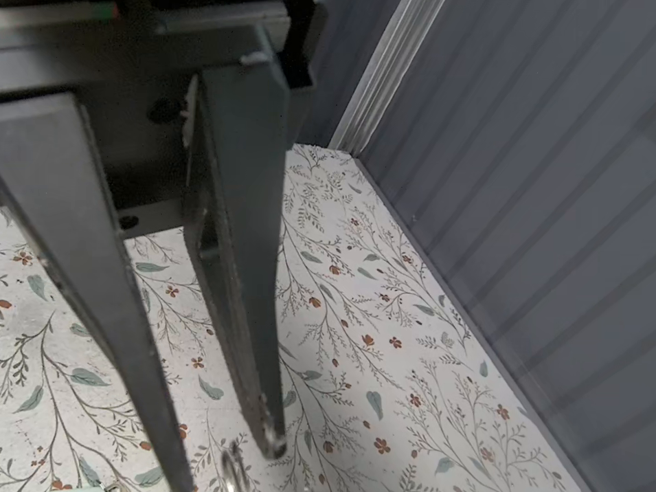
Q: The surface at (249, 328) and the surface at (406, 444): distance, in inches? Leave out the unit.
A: 16.1
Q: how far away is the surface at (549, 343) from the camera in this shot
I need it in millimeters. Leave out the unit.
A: 624
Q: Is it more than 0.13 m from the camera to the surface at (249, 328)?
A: no
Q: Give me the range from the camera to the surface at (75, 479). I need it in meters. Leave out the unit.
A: 0.292
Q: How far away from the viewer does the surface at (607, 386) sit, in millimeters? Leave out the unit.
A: 568
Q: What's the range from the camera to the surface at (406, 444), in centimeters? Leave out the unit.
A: 45.9
